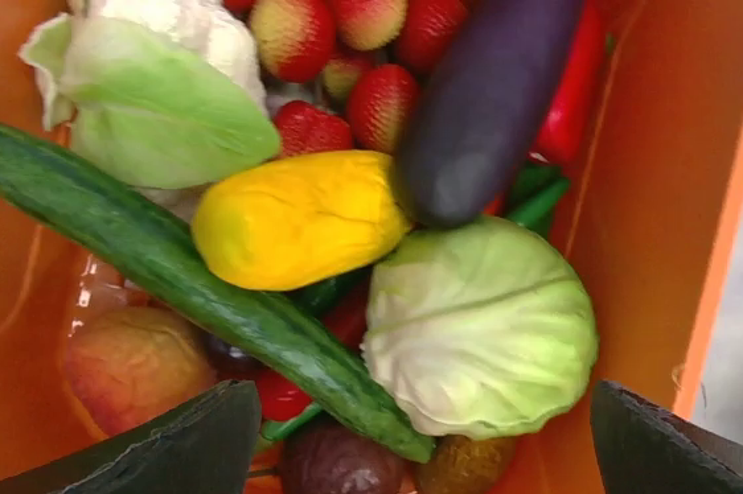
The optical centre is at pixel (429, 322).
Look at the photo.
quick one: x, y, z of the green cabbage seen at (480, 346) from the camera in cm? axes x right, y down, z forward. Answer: (1.9, 1.0, 21.2)
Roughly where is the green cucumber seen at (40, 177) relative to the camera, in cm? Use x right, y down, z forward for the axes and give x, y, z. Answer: (-12.8, -4.6, 18.6)
